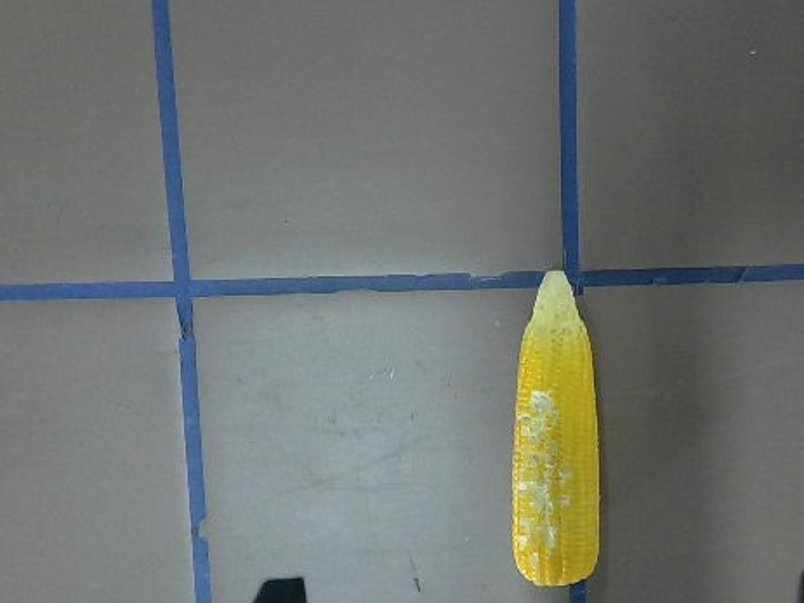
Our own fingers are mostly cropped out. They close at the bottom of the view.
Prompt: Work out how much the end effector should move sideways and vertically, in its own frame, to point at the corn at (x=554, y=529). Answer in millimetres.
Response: 29 mm to the right, 108 mm down

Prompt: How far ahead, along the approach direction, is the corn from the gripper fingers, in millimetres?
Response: 306 mm

